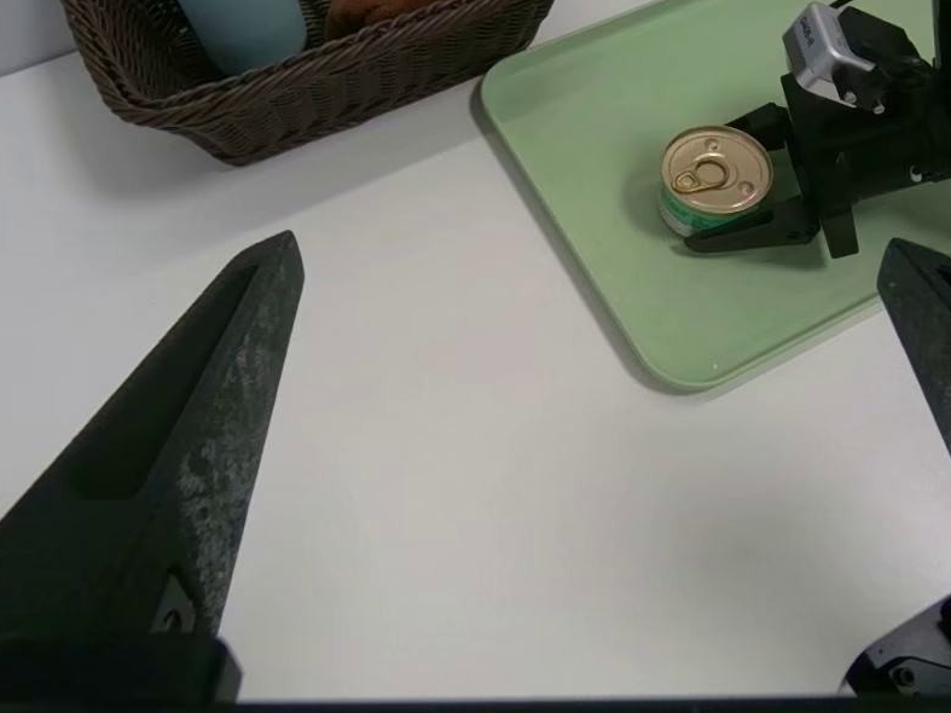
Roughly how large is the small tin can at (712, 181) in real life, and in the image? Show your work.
True span ≈ 6.4 cm
Edges: (662, 181), (771, 181)
Span in the image = 771 − 662 = 109 px
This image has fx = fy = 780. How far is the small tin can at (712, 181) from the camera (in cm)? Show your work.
Depth = focal length × true span / span in the image = 780 × 6.4 / 109 = 45.8 cm
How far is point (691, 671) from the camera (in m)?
0.37
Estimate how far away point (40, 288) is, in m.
0.47
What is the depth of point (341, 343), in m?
0.45
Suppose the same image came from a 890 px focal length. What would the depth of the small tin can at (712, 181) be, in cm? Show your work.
Depth = focal length × true span / span in the image = 890 × 6.4 / 109 = 52.3 cm
